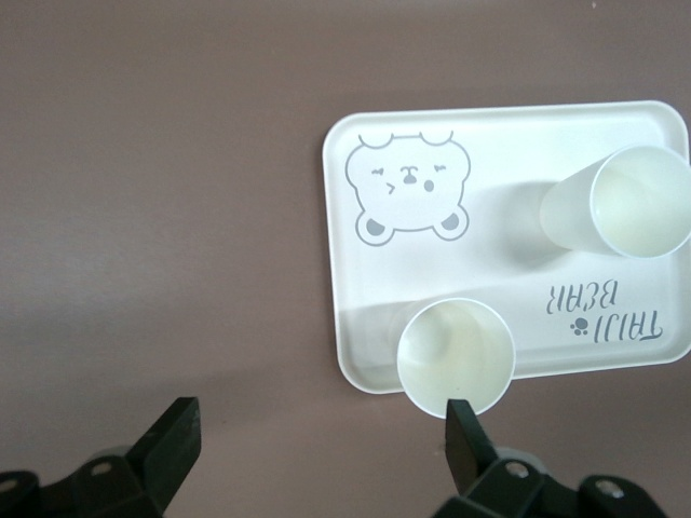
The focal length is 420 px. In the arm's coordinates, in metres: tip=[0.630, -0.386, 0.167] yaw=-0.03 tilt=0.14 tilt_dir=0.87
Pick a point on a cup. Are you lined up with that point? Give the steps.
Cup: pixel (457, 351)
Spot straight below the gripper: (318, 345)
Gap right in the picture ~ 0.113 m
Gap up in the picture ~ -0.008 m
Picture right, in the arm's axes = (cos(yaw), sin(yaw)) = (cos(-0.03), sin(-0.03)) = (1.000, -0.030)
Picture up, in the arm's axes = (-sin(yaw), cos(yaw)) = (0.030, 1.000)
Move = gap right * picture right + gap up * picture up = 0.113 * (1.000, -0.030) + (-0.008) * (0.030, 1.000) = (0.113, -0.011) m
Target = tip + move = (0.630, -0.386) + (0.113, -0.011) = (0.743, -0.397) m
Distance to move = sqrt(0.113**2 + (-0.011)**2) = 0.114 m
Lined up (within 0.02 m)? 0.114 >= 0.02, so no
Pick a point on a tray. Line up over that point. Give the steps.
Tray: pixel (581, 312)
Spot straight below the gripper: (318, 345)
Gap right in the picture ~ 0.223 m
Gap up in the picture ~ 0.021 m
Picture right, in the arm's axes = (cos(yaw), sin(yaw)) = (cos(-0.03), sin(-0.03)) = (1.000, -0.030)
Picture up, in the arm's axes = (-sin(yaw), cos(yaw)) = (0.030, 1.000)
Move = gap right * picture right + gap up * picture up = 0.223 * (1.000, -0.030) + 0.021 * (0.030, 1.000) = (0.224, 0.014) m
Target = tip + move = (0.630, -0.386) + (0.224, 0.014) = (0.854, -0.372) m
Distance to move = sqrt(0.224**2 + 0.014**2) = 0.224 m
Lined up before the move (within 0.02 m)? 0.224 >= 0.02, so no
